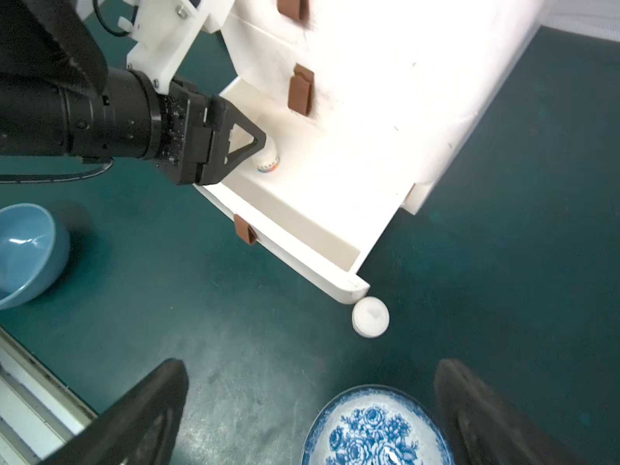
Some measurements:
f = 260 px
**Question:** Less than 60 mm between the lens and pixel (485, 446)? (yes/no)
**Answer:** No

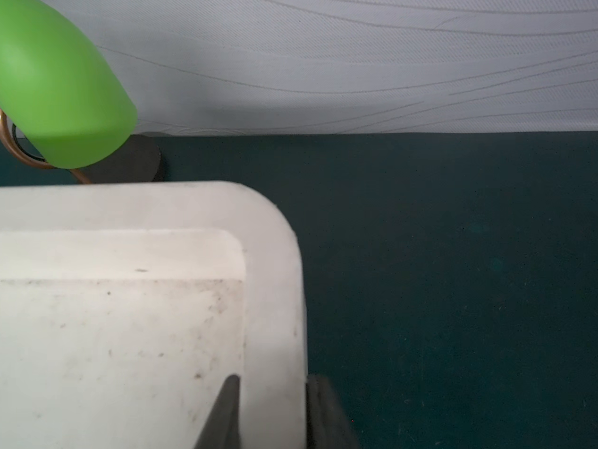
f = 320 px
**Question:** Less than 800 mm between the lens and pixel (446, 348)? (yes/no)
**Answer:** Yes

